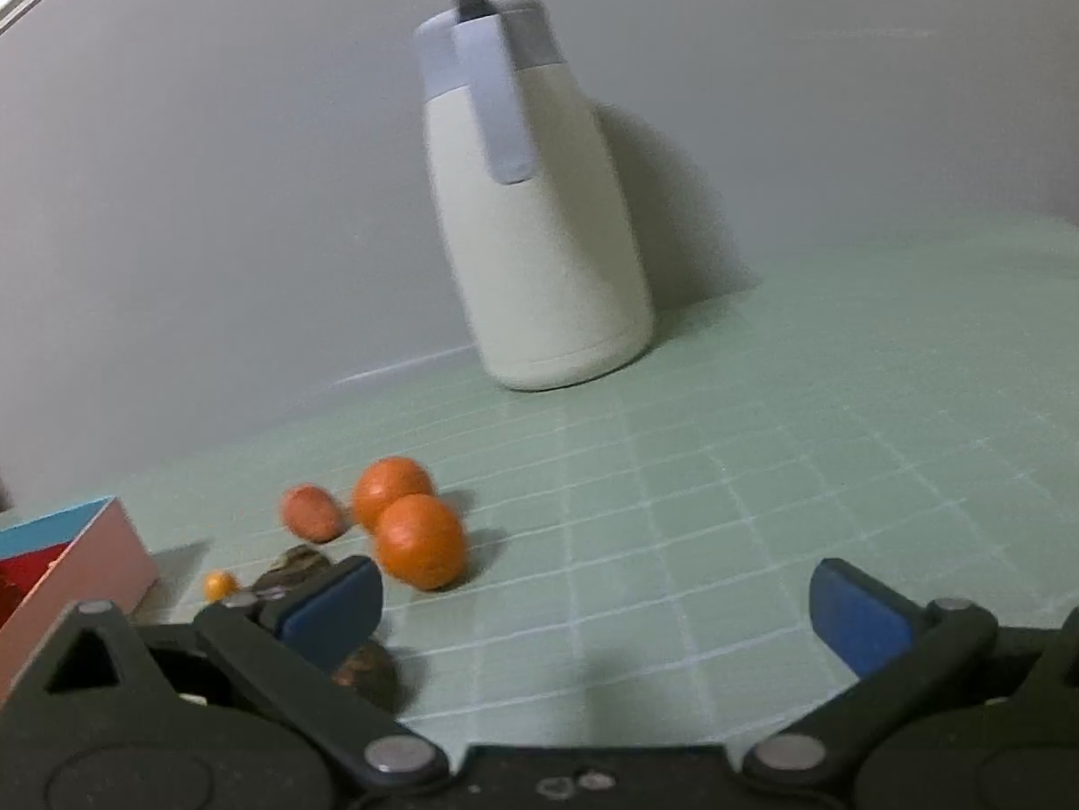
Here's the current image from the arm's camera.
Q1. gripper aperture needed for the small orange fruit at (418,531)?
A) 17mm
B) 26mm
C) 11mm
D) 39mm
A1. D) 39mm

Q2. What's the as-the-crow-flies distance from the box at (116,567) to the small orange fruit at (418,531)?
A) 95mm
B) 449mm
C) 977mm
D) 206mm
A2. D) 206mm

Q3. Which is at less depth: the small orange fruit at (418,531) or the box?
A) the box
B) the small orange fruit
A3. B) the small orange fruit

